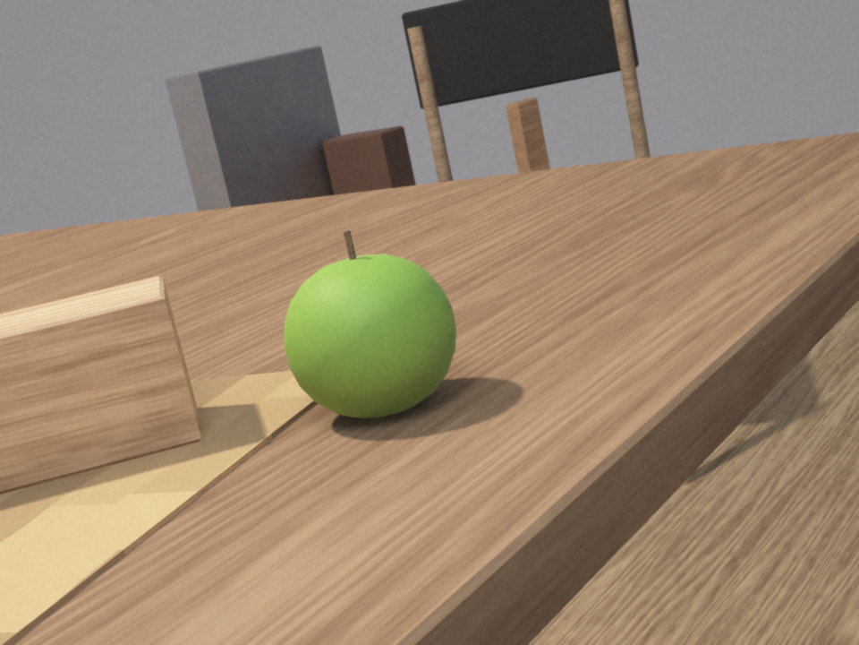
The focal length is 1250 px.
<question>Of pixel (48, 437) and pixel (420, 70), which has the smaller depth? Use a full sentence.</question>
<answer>The nearer to the camera, of pixel (48, 437) and pixel (420, 70), is pixel (48, 437).</answer>
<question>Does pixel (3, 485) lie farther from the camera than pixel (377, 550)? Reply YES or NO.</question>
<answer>YES.</answer>
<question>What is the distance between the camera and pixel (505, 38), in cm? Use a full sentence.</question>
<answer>The depth of pixel (505, 38) is 233.9cm.</answer>
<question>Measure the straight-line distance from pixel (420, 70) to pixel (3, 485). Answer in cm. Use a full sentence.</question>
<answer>Measured point to point, pixel (420, 70) and pixel (3, 485) are 200.9cm apart.</answer>
